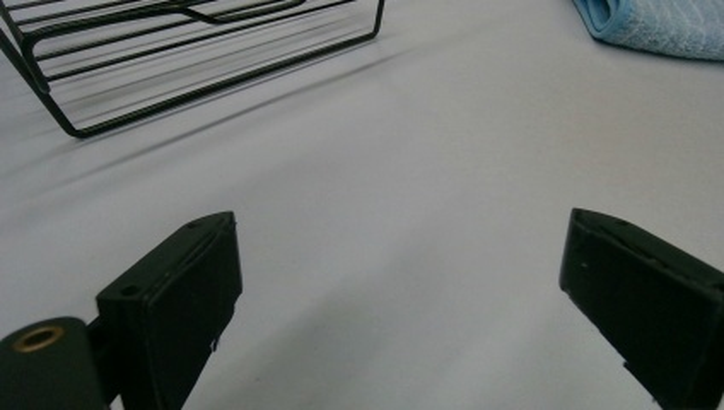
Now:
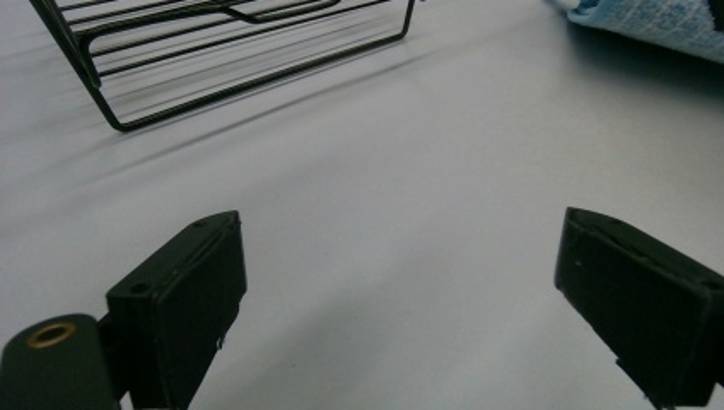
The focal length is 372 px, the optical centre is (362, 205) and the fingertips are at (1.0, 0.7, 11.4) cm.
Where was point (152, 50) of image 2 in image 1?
[110, 52]
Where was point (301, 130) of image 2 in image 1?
[271, 133]
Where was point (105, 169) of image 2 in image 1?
[60, 178]
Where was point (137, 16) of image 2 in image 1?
[92, 16]
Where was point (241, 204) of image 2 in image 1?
[222, 206]
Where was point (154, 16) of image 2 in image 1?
[111, 16]
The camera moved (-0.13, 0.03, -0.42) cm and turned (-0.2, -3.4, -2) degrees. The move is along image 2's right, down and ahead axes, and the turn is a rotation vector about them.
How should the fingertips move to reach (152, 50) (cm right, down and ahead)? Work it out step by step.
In image 1: (110, 52)
Lens distortion: small
Corrected for the turn = (110, 52) rotated by (0.2, 3.4, 2) degrees = (146, 48)
Shift in x = 146 - 152 = -6 px, too small to triangulate
Depth ~ 24.2 cm
Right of the camera ~ -13.8 cm
Down from the camera ~ -10.2 cm
Offset = (right, down, depth) - fingertips = (-13.8, -10.2, 24.2) - (1.0, 0.7, 11.4) = (-14.8, -10.9, 12.8) cm
Would the fingertips close on that exact spot? no
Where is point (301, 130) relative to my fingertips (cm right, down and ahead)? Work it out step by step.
In image 1: (271, 133)
Lens distortion: small
Corrected for the turn = (271, 133) rotated by (0.2, 3.4, 2) degrees = (297, 130)
Shift in x = 297 - 301 = -4 px, too small to triangulate
Depth ~ 20.5 cm
Right of the camera = (x - centre x) * depth / focal length = (301 - 362) * 20.5 / 372 = -3.4 cm
Down from the camera = (y - centre y) * depth / focal length = (130 - 205) * 20.5 / 372 = -4.1 cm
Offset = (right, down, depth) - fingertips = (-3.4, -4.1, 20.5) - (1.0, 0.7, 11.4) = (-4.4, -4.8, 9.1) cm
Would the fingertips close on that exact spot? no
